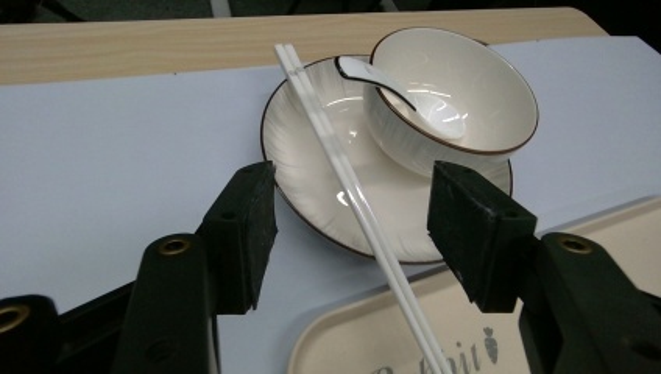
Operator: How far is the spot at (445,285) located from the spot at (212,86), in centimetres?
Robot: 23.4 centimetres
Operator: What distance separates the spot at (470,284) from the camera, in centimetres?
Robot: 8.6 centimetres
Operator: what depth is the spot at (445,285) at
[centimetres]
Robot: 21.7 centimetres
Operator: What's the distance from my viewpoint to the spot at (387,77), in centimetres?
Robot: 20.7 centimetres
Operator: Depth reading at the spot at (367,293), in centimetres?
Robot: 21.2 centimetres
